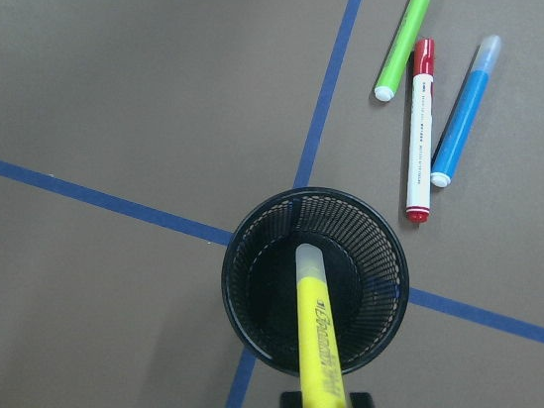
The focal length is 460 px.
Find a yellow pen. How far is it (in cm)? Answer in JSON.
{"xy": [320, 370], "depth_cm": 16.3}
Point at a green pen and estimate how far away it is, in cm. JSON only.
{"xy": [386, 85], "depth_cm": 34.9}
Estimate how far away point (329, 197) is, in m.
0.243
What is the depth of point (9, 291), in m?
0.307
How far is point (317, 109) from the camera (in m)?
0.354
